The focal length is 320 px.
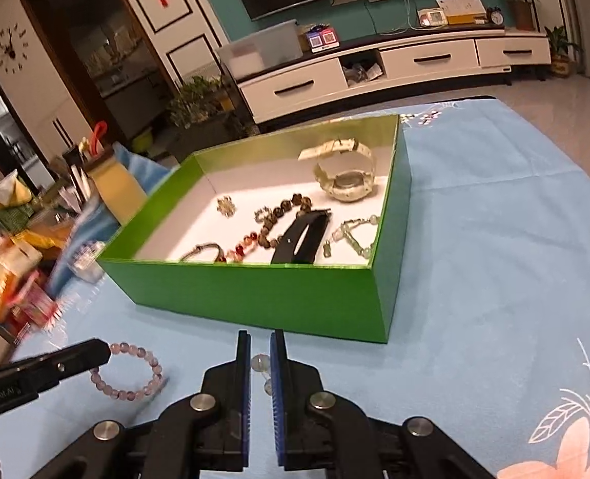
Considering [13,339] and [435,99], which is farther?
[435,99]

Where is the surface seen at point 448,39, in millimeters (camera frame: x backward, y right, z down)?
(-1364, 893, -1135)

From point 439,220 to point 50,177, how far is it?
174.70 inches

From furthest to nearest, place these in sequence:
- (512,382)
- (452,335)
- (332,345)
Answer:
(332,345) → (452,335) → (512,382)

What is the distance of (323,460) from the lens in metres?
0.06

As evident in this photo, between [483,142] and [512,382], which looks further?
[483,142]

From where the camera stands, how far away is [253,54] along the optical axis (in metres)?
1.57

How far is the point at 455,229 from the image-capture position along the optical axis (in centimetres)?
24.5

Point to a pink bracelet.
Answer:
(126, 369)

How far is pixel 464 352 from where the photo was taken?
16.8 cm

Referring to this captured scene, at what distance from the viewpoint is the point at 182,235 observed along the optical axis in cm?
38.4

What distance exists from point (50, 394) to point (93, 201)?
334 millimetres

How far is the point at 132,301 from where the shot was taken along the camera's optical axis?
0.33m

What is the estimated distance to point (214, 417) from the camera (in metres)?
0.07

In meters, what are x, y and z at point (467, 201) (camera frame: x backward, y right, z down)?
(-0.265, 0.163, -0.038)

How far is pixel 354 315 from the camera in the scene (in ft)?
0.59

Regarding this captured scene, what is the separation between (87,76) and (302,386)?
3079 mm

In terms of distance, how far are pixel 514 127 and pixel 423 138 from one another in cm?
14.0
